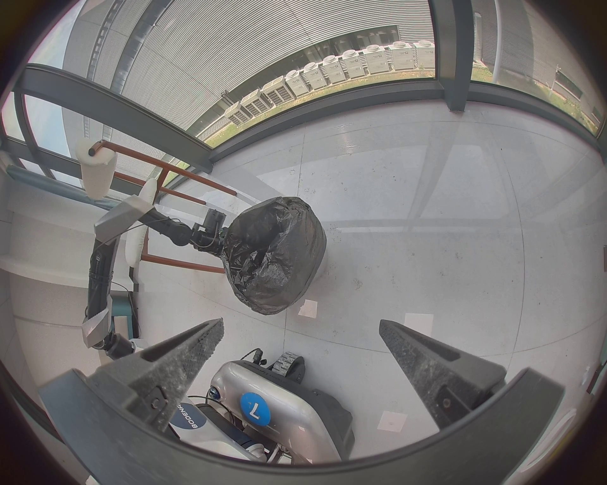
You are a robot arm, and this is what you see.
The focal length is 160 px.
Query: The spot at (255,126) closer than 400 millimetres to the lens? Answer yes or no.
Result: no
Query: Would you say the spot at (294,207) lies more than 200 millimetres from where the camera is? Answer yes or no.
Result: yes
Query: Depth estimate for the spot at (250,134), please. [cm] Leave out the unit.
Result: 79.5
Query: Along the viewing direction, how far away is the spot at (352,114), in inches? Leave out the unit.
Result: 22.8
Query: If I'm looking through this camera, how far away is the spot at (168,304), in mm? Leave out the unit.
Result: 1166
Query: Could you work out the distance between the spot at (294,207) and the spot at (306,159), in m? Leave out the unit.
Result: 0.407
